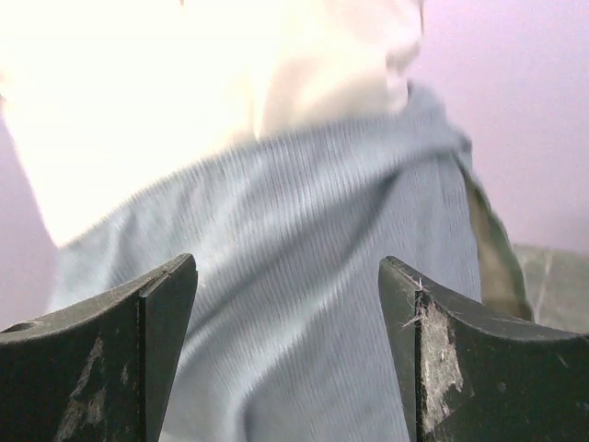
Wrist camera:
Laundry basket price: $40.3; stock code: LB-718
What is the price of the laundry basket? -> $40.3
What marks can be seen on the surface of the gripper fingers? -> They have pale scuffs and scratches.
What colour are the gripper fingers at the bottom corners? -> Black or very dark grey
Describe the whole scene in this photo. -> Folds of soft fabric hang or lie in the middle of the view, with a bright, pale area above them and a plain, pale wall-like surface behind. Two gripper fingers reach in from the bottom corners, and the image is somewhat blurry.
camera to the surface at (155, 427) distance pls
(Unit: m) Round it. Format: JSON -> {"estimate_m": 0.11}
